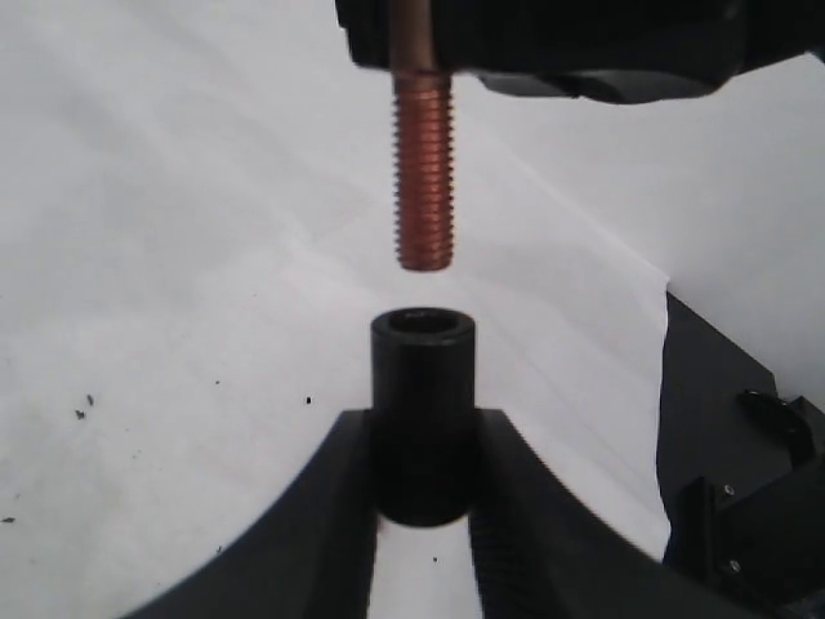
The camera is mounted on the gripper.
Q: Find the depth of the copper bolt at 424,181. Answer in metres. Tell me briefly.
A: The depth of the copper bolt at 424,181 is 0.101 metres.
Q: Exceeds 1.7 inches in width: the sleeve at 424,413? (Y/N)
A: N
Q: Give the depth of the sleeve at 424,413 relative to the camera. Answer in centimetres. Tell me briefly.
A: The camera is separated from the sleeve at 424,413 by 10.4 centimetres.
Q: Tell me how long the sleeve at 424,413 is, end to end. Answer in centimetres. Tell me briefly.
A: The real-world length of the sleeve at 424,413 comes to approximately 3.8 centimetres.
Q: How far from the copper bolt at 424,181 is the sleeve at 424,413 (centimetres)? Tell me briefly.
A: As the crow flies, the sleeve at 424,413 to the copper bolt at 424,181 is 3.8 centimetres.
